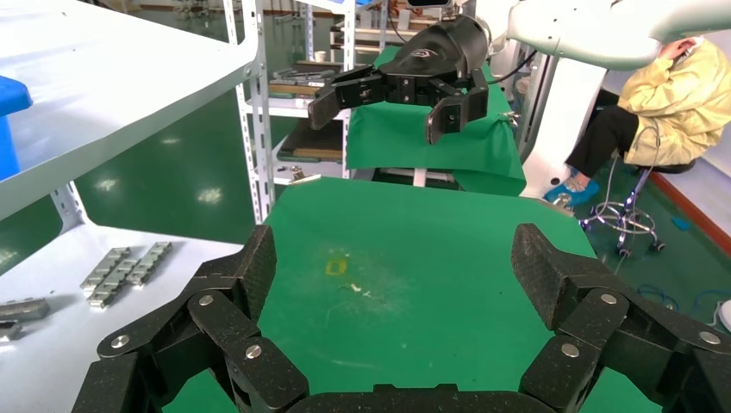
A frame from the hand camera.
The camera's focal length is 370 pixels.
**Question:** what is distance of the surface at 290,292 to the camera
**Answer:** approximately 68.3 cm

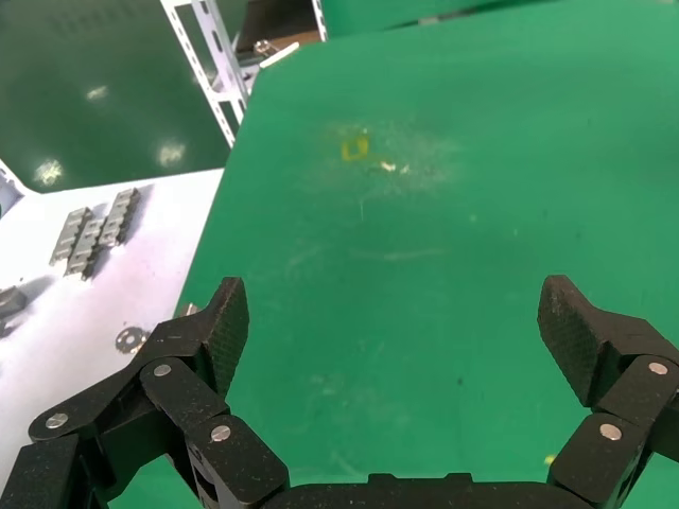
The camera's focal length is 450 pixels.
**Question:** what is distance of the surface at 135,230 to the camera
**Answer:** approximately 71.4 cm

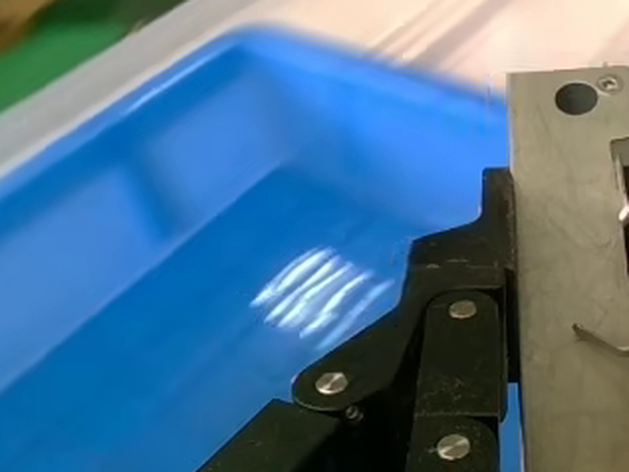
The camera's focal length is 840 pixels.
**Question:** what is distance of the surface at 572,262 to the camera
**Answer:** approximately 13.9 cm

